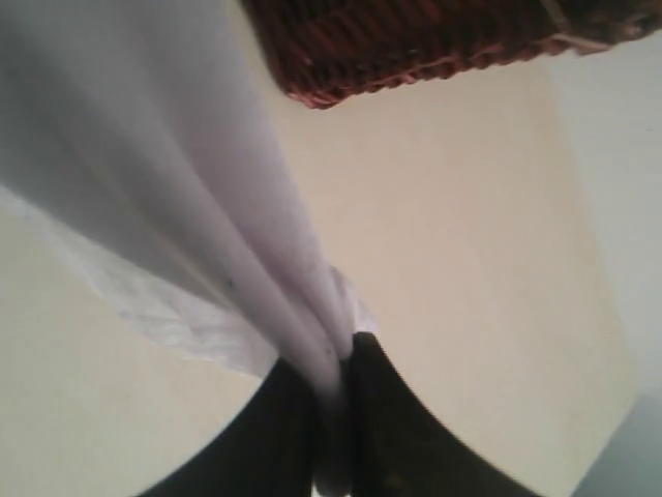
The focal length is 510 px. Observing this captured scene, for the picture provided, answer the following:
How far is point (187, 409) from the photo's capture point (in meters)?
0.327

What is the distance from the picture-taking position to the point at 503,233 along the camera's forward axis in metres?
0.493

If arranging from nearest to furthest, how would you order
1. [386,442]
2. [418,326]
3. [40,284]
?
[386,442] < [40,284] < [418,326]

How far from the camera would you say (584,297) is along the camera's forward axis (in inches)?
22.32

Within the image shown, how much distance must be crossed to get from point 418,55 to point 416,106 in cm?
18.8

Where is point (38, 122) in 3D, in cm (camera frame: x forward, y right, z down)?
(24.1, -13.6, -5.0)

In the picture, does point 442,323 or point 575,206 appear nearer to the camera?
point 442,323

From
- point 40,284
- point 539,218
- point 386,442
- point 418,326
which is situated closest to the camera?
point 386,442

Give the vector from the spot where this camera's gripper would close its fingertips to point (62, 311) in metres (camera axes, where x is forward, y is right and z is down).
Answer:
(0.166, -0.148, 0.013)

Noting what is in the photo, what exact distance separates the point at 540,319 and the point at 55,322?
0.441 meters

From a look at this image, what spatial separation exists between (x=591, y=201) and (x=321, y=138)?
1.065 ft

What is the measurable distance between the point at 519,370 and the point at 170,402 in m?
0.345

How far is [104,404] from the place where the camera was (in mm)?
299

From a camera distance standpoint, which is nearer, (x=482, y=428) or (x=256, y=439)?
(x=256, y=439)

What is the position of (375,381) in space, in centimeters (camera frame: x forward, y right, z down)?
(9.2, 0.8, 2.7)

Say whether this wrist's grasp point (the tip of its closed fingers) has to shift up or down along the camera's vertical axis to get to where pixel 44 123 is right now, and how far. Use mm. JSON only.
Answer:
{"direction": "up", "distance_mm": 82}

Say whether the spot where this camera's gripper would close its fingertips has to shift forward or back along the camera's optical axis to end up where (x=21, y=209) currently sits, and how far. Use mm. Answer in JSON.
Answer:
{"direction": "forward", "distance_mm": 146}

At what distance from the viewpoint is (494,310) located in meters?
0.488

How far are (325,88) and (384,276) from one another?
0.545 ft

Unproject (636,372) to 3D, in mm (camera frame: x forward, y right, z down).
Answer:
(614, 367, 170)

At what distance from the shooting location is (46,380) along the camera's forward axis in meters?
0.282

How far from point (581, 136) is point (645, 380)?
31.2 cm

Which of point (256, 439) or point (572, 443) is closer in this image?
point (256, 439)

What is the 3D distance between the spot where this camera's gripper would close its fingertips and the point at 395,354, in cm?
31.5

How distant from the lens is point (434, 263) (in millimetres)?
445

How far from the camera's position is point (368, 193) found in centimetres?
40.4

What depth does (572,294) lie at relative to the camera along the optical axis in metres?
0.554
